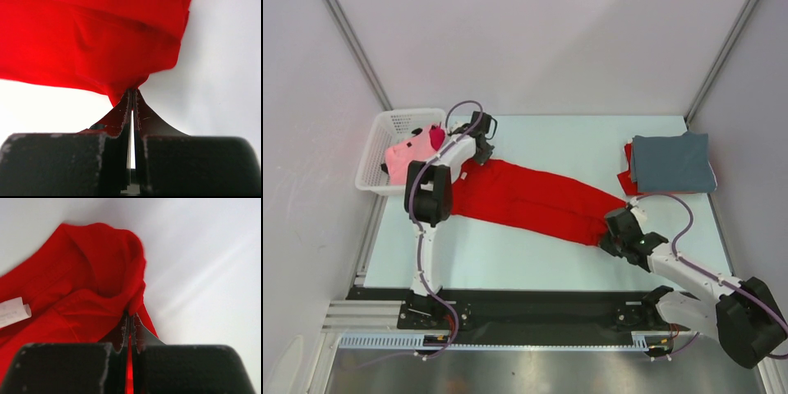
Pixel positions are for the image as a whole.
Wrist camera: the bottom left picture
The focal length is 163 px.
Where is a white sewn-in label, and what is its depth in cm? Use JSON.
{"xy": [12, 312], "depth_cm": 13.5}
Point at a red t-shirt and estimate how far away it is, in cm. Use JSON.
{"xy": [81, 279], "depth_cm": 14.4}
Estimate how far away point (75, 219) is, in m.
0.12
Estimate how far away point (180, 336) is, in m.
0.20
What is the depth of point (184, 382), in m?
0.03
